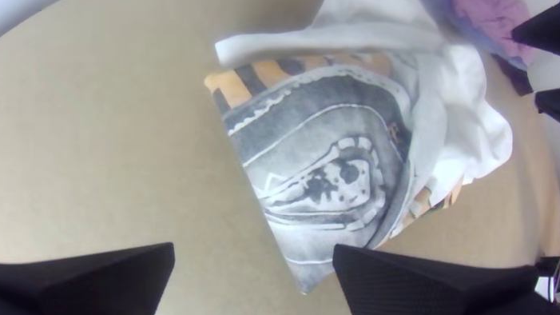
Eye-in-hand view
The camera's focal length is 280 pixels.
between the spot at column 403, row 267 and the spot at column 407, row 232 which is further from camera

The spot at column 407, row 232.

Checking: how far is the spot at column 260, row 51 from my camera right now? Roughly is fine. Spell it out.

Seventeen centimetres.

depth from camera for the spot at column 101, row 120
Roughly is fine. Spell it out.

Nineteen centimetres.

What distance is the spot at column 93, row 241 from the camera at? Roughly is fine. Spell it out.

Seventeen centimetres.

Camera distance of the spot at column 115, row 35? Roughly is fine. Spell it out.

Twenty-one centimetres.

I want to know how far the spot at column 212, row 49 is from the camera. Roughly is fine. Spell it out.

Twenty-three centimetres.

